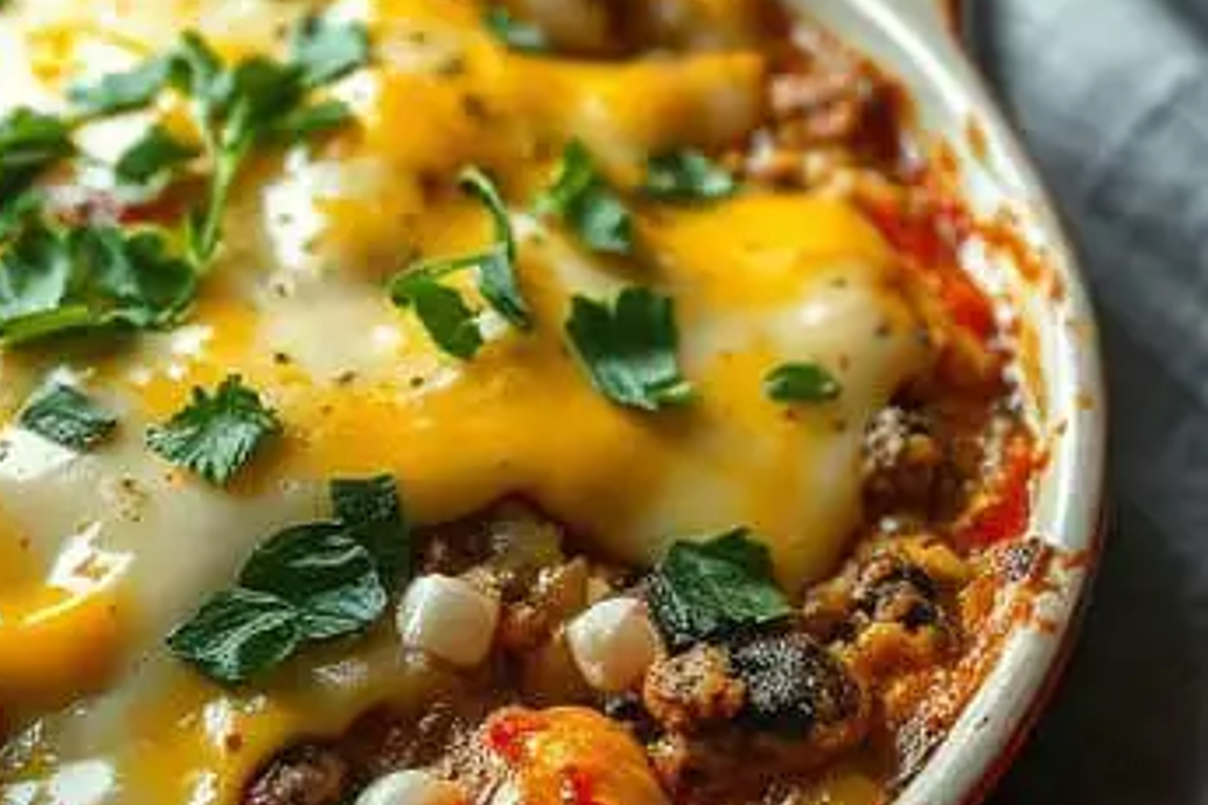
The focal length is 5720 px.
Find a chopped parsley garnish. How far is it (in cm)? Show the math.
Location: (306, 586)
Endpoints: (194, 666), (400, 516)
Span in pixels = √((400 - 194)² + (666 - 516)²) = 255 px
Physical span ≈ 3.2 cm
Distance = focal length × physical span / span in pixels = 5720 × 3.2 / 255 = 71.8 cm
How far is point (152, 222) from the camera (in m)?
0.76
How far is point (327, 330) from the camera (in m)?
0.74
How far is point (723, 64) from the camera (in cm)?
77.9
